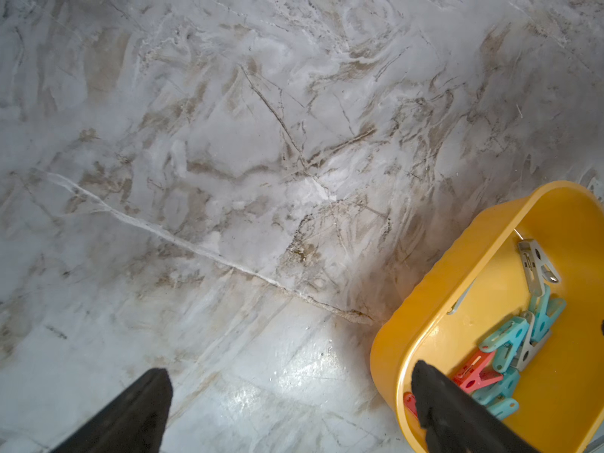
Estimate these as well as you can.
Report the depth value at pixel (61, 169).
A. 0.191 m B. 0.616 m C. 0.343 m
A. 0.191 m
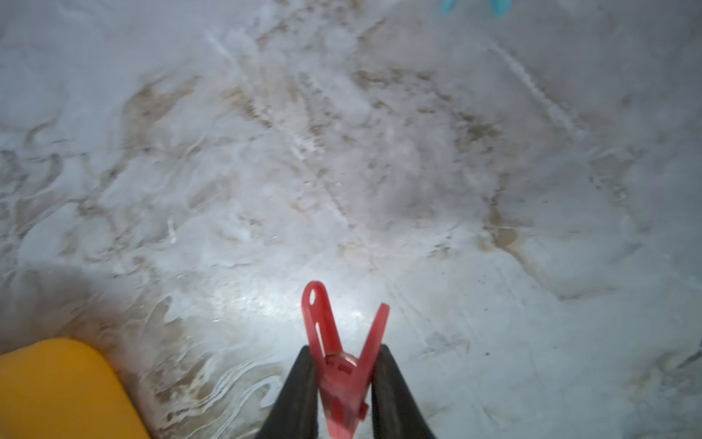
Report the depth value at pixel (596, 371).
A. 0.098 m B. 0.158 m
B. 0.158 m
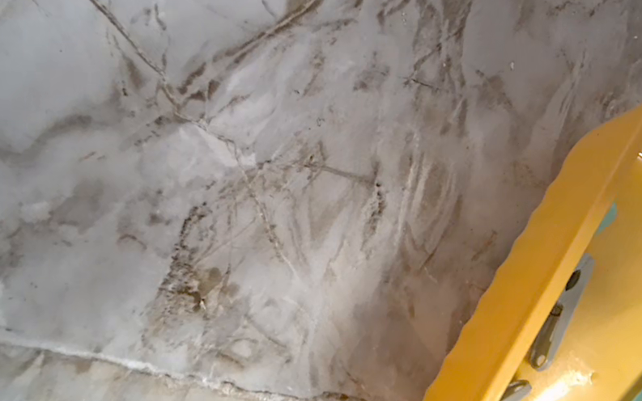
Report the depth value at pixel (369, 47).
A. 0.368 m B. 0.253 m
B. 0.253 m
